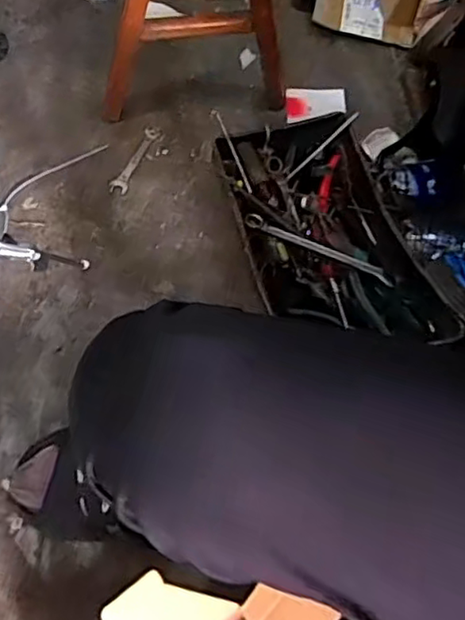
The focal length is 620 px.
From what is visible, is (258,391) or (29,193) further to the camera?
(29,193)

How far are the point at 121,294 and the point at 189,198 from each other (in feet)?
0.627

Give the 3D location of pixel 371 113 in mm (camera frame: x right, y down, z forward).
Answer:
(238, -344, 1062)

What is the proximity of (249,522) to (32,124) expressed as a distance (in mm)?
863

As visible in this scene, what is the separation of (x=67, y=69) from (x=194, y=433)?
935 millimetres

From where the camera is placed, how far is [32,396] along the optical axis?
2.791 ft

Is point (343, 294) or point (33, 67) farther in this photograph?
point (33, 67)

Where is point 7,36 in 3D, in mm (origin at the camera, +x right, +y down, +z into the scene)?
(-438, -532, 1077)

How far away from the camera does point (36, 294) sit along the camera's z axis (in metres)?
0.896

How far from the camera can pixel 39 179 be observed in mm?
961

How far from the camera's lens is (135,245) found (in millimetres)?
938

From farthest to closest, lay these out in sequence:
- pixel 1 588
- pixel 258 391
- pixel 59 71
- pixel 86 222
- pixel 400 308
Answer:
pixel 59 71 → pixel 86 222 → pixel 400 308 → pixel 1 588 → pixel 258 391

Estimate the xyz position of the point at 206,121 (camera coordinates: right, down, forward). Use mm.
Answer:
(-44, -327, 1032)

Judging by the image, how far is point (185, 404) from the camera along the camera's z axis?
317mm

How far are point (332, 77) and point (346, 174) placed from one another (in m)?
0.257

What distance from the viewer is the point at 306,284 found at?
0.863 meters

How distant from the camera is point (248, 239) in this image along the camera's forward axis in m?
0.842

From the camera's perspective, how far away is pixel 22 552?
0.784 m

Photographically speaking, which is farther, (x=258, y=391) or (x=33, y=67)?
(x=33, y=67)

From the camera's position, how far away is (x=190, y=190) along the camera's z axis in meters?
0.975

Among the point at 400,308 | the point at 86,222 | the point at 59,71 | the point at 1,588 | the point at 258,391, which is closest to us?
the point at 258,391

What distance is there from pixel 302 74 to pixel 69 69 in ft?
1.413

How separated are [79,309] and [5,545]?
0.987 feet
